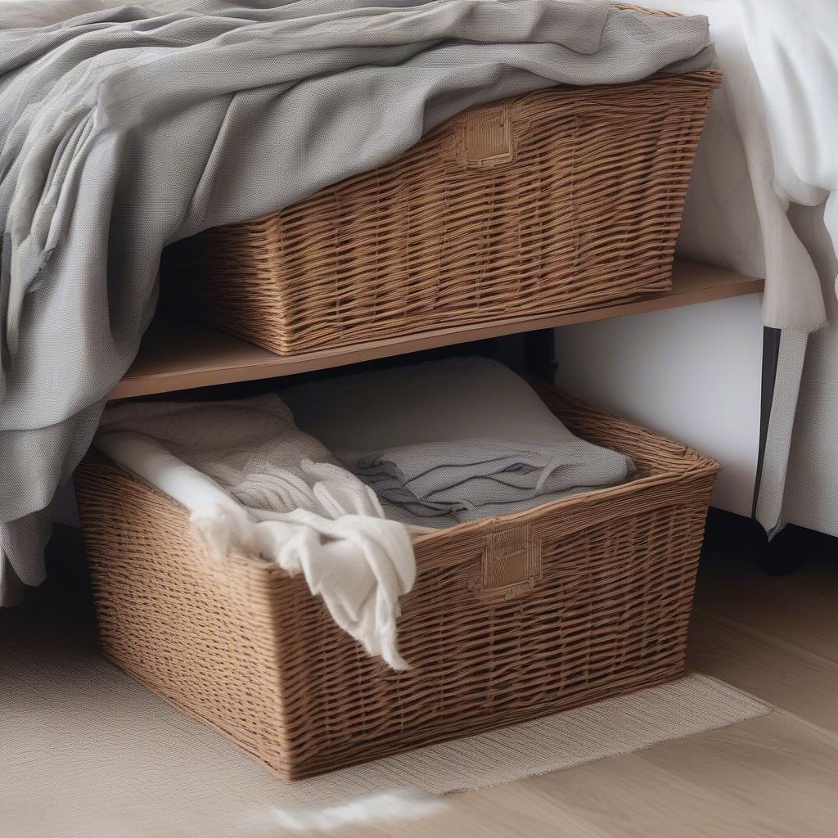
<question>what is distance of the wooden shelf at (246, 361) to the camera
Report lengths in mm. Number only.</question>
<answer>1511</answer>
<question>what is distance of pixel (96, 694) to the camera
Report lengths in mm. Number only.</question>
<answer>1616</answer>
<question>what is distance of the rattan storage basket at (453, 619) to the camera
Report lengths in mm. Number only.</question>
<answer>1502</answer>
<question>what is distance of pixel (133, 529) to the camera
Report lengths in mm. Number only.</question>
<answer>1560</answer>
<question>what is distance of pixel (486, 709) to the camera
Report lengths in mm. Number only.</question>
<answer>1546</answer>
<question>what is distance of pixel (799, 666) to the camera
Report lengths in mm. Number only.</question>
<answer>1635</answer>
